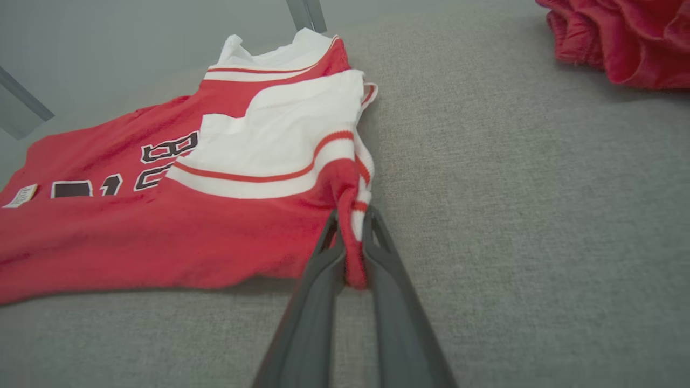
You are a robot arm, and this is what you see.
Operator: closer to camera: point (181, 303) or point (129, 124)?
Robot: point (181, 303)
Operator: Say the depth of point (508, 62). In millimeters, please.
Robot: 203
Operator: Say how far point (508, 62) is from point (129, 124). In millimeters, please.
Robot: 352
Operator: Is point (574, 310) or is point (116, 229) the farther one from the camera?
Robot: point (116, 229)
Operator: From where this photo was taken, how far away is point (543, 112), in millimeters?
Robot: 164
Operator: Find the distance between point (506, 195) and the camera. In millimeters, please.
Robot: 137
